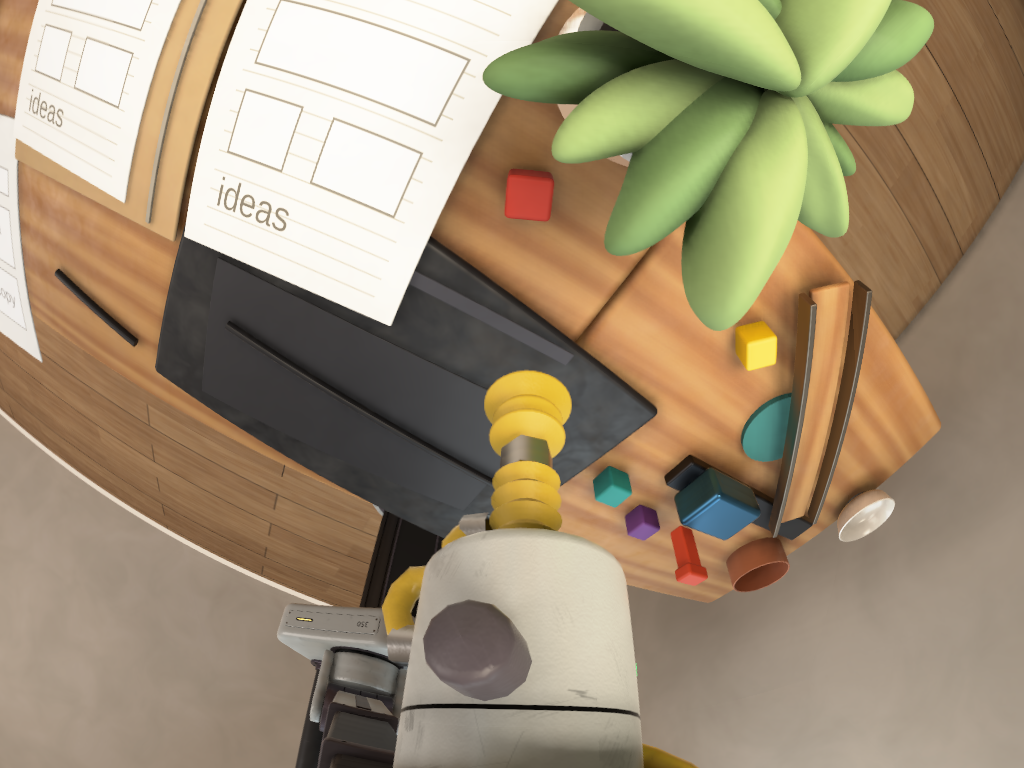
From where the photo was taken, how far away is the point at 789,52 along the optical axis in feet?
0.253

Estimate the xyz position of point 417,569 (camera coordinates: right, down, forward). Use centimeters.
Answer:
(-2.0, 4.0, 8.6)

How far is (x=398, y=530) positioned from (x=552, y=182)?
3.766 feet

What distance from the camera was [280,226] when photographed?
1.070 feet

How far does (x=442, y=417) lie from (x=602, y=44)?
0.384 metres

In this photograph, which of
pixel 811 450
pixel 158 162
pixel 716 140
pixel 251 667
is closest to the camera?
pixel 716 140

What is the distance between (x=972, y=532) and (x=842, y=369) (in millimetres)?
1064

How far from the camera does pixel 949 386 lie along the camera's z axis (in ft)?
3.051

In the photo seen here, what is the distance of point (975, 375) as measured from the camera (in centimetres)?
83.9

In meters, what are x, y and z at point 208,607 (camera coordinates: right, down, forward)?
(-2.001, 1.473, 2.127)

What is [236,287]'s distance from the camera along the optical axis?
36.5 centimetres

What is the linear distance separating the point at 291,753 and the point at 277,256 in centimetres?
298.8

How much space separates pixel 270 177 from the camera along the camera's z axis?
30.0cm

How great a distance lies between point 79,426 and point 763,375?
121.87 inches

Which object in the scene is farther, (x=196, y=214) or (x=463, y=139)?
(x=196, y=214)

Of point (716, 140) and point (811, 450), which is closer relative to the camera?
point (716, 140)

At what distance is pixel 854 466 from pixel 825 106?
63.1 centimetres

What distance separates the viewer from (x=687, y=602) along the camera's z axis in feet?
5.322

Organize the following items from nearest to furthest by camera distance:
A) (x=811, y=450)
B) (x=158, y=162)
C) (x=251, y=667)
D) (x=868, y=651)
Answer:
(x=158, y=162), (x=811, y=450), (x=868, y=651), (x=251, y=667)

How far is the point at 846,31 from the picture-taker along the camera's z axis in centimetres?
6.7

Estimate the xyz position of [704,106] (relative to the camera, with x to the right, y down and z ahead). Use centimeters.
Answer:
(6.2, -9.0, 11.2)

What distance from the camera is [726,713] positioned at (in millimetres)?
1146

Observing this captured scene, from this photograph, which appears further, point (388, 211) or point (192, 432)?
point (192, 432)
